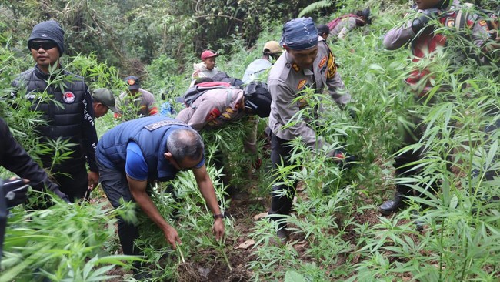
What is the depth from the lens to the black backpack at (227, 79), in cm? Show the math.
Edges: (214, 75), (243, 83)
True size across the view ≈ 36.5 cm
Size in pixels = sqrt((243 - 214)^2 + (83 - 75)^2) = 30 px
Focal length ≈ 450 px
Depth = focal length * true size / size in pixels = 450 * 36.5 / 30 = 547.5 cm
